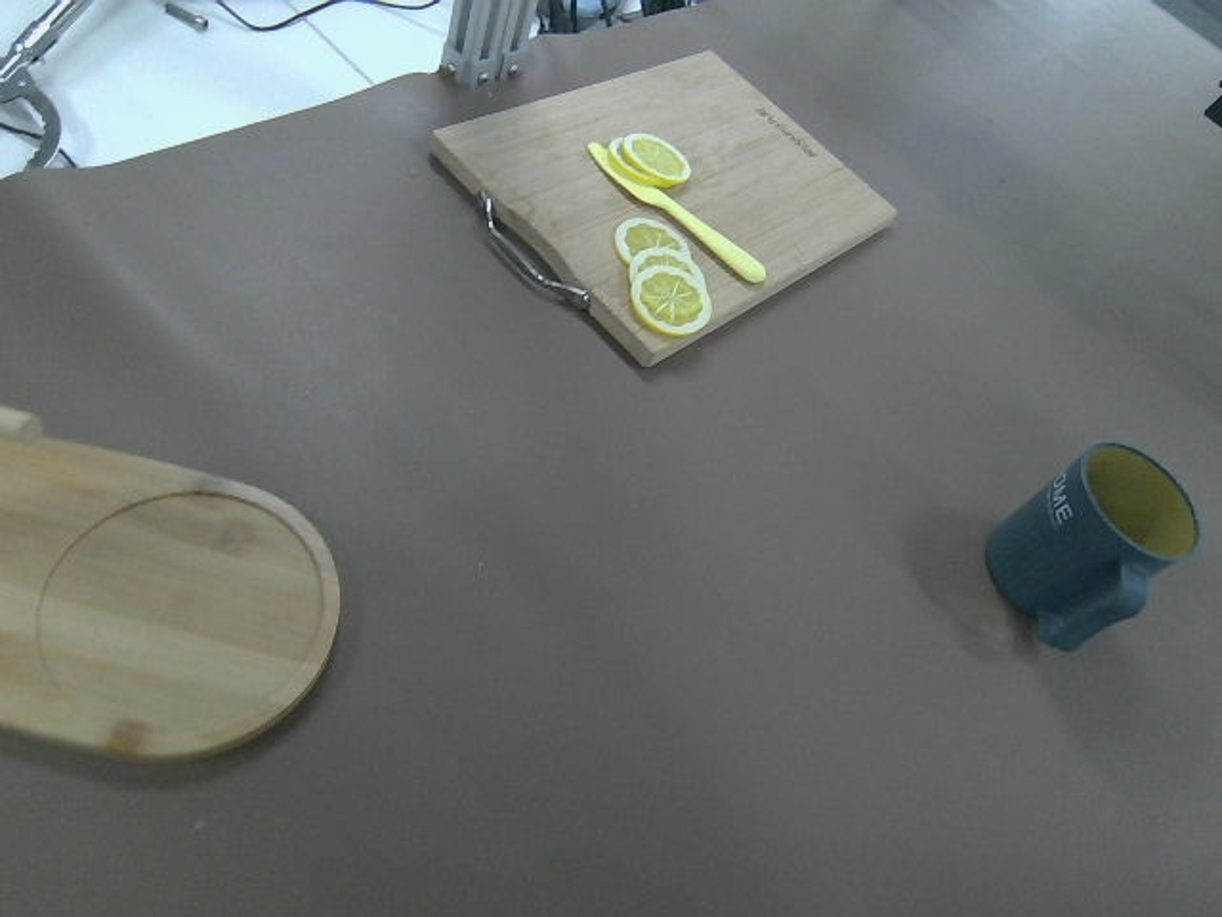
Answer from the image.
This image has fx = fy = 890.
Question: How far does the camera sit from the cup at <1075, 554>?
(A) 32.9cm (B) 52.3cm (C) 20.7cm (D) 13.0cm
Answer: (B)

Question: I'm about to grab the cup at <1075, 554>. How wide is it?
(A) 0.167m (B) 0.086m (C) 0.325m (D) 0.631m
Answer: (B)

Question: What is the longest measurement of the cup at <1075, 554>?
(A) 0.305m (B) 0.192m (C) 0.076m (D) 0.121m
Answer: (D)

